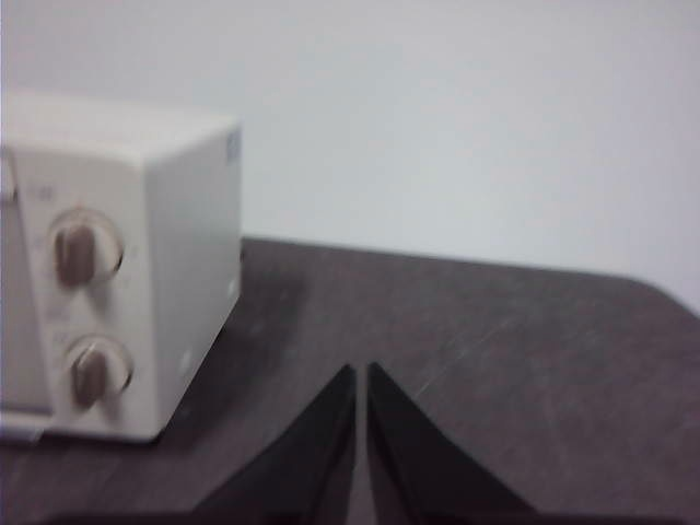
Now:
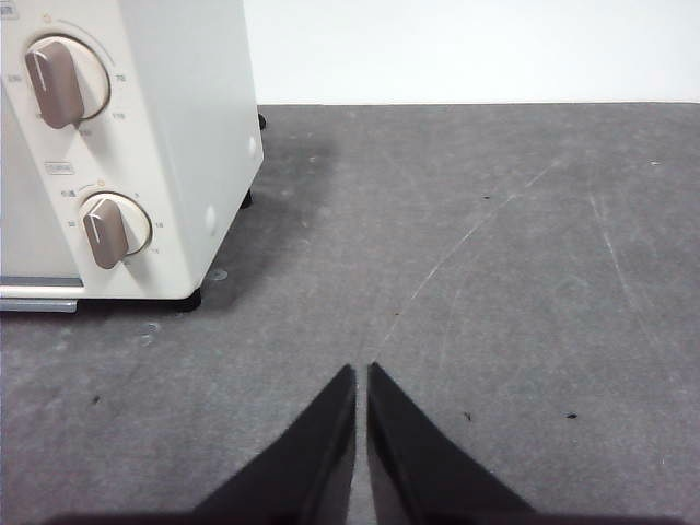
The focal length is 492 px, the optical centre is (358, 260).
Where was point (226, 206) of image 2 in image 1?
[201, 346]
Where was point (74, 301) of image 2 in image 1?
[40, 431]
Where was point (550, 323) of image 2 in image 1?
hidden
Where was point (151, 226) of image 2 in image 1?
[131, 371]
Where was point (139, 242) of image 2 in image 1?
[116, 384]
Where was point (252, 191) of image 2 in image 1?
[224, 328]
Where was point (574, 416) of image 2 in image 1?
out of view
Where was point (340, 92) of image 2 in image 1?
[316, 233]
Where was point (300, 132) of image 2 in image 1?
[275, 267]
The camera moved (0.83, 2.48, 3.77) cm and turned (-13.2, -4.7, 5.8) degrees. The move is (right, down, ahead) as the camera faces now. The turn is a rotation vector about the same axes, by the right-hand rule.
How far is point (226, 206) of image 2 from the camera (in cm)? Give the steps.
In image 1: (201, 346)
Lens distortion: small
Without the rotation = (201, 346) rotated by (13.2, 4.7, -5.8) degrees = (250, 244)
Shift in y = 244 − 206 = 38 px
Pixels from centre = 244 − 260 = -16 px
Depth = (focal length × move down − pixels from centre × move ahead) / shift = (492 × 2.48 − (-16) × 3.77) / 38 = (1220.16 − (-60.32)) / 38 = 1280.48 / 38 = 33.7 cm
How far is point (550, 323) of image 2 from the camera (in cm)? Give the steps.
In image 1: hidden, so can't triangulate
Estimated depth ≈ 31.3 cm
